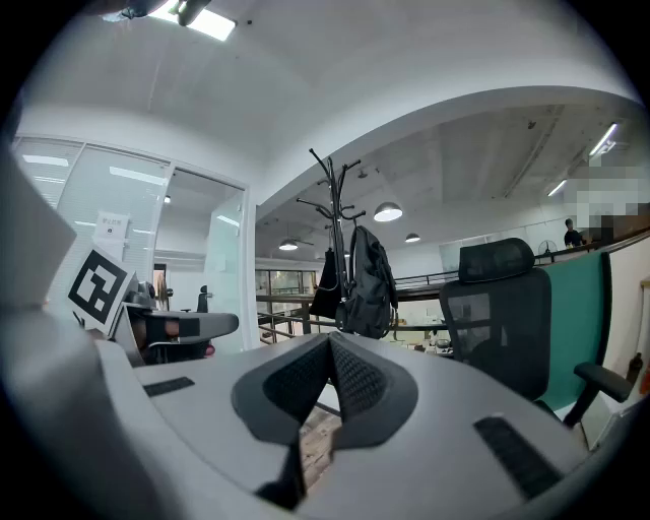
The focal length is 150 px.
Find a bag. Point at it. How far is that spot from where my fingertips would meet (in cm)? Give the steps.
Where the fingertips would meet: pixel (320, 331), depth ~ 10.7 cm
Bag: pixel (373, 291), depth ~ 46.6 cm
Ahead = object depth - fingertip depth = 46.6 - 10.7 = 35.9 cm
Right of the fingertips ~ 14.2 cm
Down from the fingertips ~ 5.0 cm
Straight-line distance = sqrt(ahead**2 + right**2 + down**2) = sqrt(35.9**2 + 14.2**2 + 5.0**2) = 38.9 cm
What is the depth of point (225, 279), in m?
1.645
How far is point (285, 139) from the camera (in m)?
1.731
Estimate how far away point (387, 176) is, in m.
3.277
